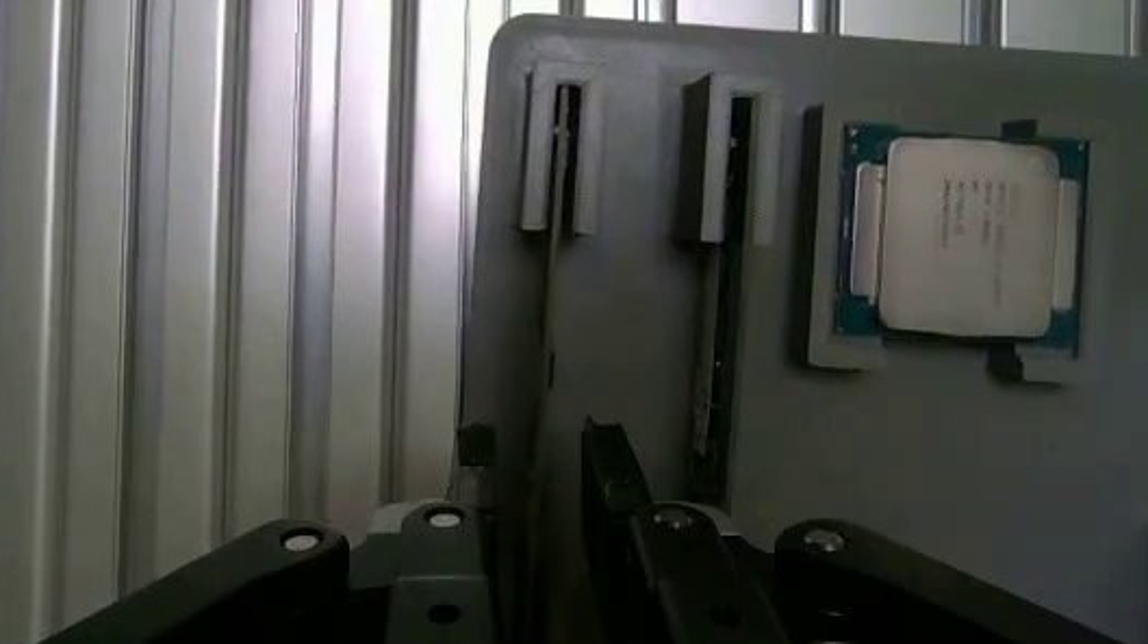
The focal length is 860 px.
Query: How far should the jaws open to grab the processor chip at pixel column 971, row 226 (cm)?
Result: about 3.8 centimetres
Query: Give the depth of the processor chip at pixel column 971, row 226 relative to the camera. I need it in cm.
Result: about 18.1 centimetres
